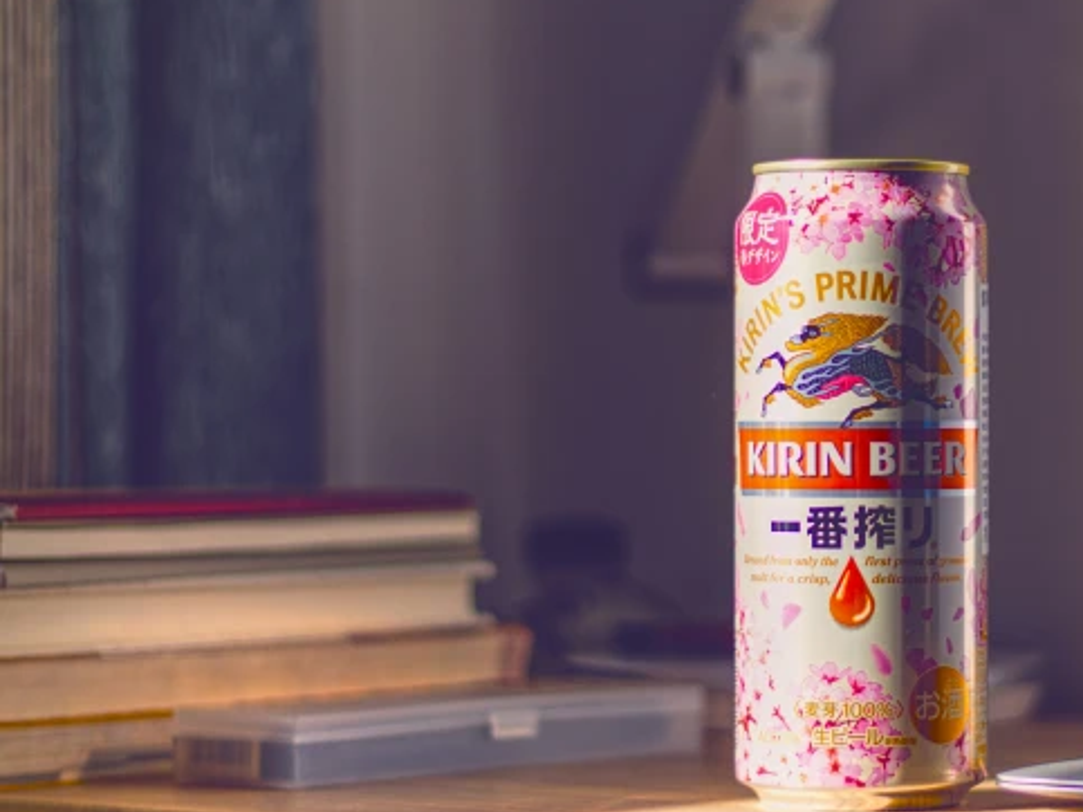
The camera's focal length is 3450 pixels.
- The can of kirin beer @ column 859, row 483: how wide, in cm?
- 6.5 centimeters
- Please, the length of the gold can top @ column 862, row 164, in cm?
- It's about 5.5 centimeters long.
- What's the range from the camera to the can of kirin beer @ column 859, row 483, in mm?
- The depth is 903 millimeters.
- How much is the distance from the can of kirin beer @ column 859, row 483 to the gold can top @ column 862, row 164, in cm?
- Roughly 8.3 centimeters in a straight line.
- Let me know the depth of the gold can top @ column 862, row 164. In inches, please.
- About 35.6 inches from the camera.
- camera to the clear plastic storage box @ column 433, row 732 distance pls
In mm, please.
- The clear plastic storage box @ column 433, row 732 sits about 1018 millimeters away.
